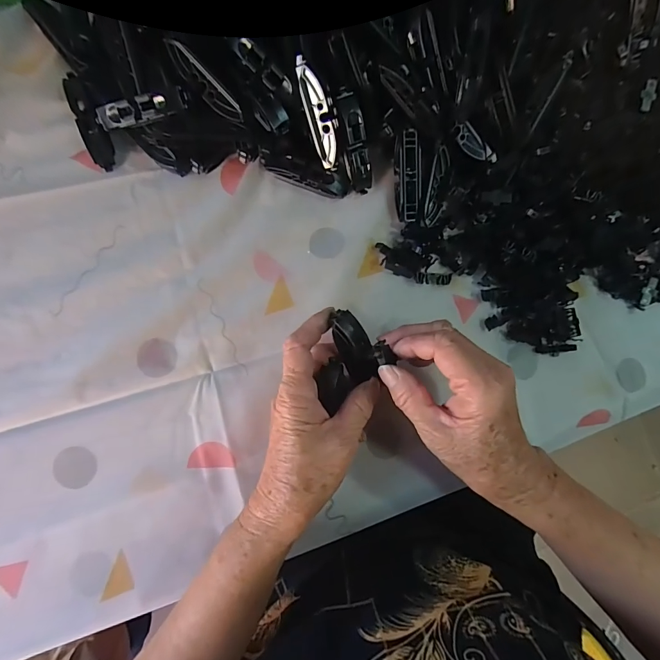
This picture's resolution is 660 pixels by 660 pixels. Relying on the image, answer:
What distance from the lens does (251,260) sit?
0.33 m

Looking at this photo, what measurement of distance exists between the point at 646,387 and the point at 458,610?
10.54 inches

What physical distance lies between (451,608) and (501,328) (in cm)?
22.3

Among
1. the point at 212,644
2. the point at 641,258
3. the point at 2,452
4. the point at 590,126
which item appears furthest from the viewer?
the point at 641,258

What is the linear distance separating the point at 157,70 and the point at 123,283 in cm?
17.1

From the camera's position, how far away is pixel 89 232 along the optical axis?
31.2cm

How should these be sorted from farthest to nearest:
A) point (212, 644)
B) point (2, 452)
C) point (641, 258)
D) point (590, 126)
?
point (641, 258)
point (590, 126)
point (2, 452)
point (212, 644)

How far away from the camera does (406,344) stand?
0.25 meters

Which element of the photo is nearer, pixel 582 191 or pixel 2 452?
pixel 2 452

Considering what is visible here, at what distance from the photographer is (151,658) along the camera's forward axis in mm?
236

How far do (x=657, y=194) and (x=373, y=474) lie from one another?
369 millimetres

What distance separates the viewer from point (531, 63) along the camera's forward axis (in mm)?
324

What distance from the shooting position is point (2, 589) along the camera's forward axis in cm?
27.6

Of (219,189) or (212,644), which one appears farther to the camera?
(219,189)

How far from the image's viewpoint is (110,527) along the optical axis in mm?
292

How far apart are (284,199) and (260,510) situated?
25.3cm

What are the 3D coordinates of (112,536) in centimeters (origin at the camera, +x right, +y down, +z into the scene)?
(-17.0, 16.1, 29.1)

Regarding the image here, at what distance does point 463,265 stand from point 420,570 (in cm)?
25.7

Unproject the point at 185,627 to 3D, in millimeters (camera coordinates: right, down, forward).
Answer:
(-91, 188, 236)

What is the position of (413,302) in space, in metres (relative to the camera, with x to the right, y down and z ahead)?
(0.075, -0.025, 0.336)

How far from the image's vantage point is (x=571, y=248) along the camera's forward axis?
0.33 metres

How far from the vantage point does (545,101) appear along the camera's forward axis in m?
0.33
